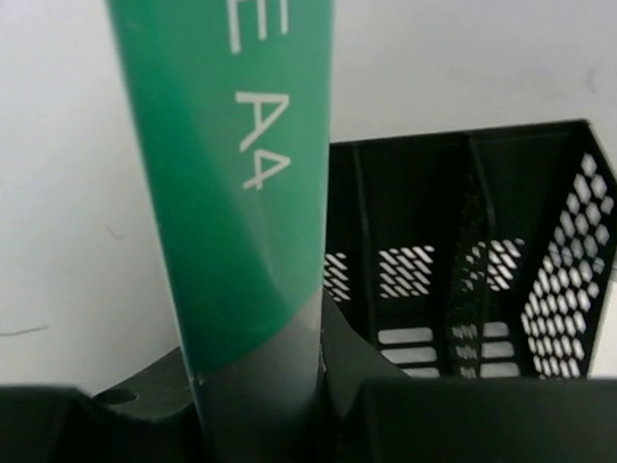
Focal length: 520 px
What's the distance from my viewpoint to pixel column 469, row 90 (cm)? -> ~56 cm.
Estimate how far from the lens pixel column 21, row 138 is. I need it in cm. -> ~40 cm.
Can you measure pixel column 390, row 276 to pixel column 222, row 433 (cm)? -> ~43 cm.
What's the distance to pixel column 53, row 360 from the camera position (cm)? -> ~49 cm.
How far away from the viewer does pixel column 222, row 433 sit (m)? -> ~0.08 m.
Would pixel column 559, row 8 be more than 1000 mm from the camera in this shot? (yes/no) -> No.
